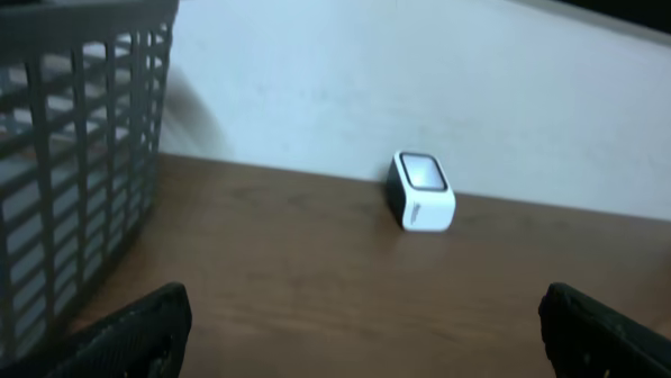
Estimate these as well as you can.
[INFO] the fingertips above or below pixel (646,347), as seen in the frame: above
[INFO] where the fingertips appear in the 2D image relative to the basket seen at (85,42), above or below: below
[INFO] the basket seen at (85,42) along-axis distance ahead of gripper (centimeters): 15.7
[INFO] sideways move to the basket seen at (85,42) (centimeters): left 16.4
